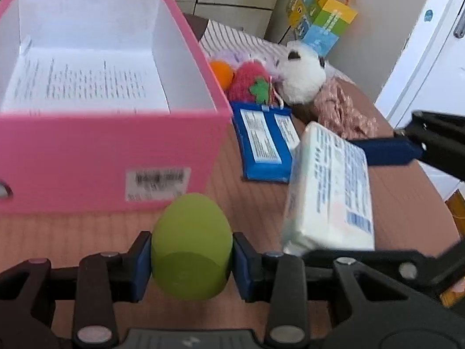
Q1. Give me the range from the camera to the pink box. Give it in millimeters. Tell me briefly.
A1. The pink box appears at a camera distance of 369 mm.

Q2. Where along the depth axis is the green egg-shaped sponge, counting from the camera? Give it in millimeters. Tell me briefly.
A2. The range from the camera to the green egg-shaped sponge is 134 mm.

Q3. Give your best guess for how wide the green egg-shaped sponge is. Give it in millimeters. Tell me briefly.
A3. The green egg-shaped sponge is roughly 34 mm across.

